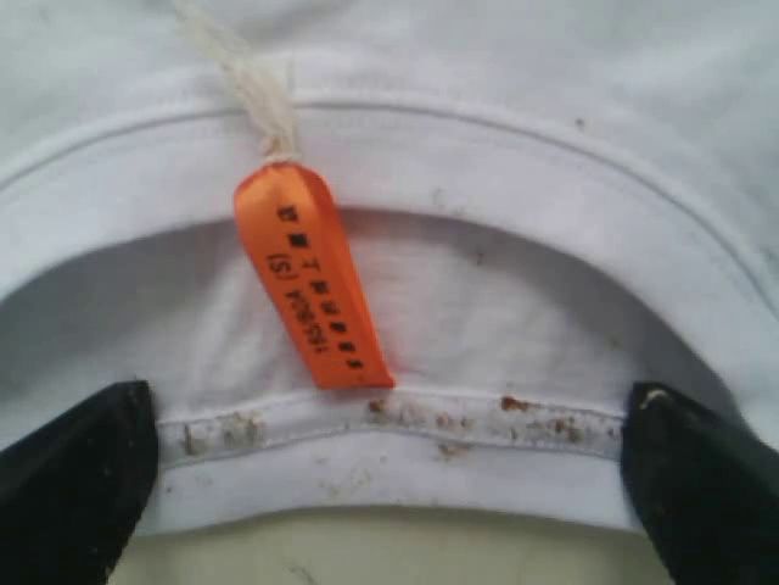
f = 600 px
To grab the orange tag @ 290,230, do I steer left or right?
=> The answer is left.
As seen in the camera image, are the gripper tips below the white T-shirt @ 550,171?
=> Yep.
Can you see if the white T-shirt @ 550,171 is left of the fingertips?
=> nope
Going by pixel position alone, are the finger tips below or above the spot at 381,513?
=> The finger tips appear above the spot at 381,513 in the picture.
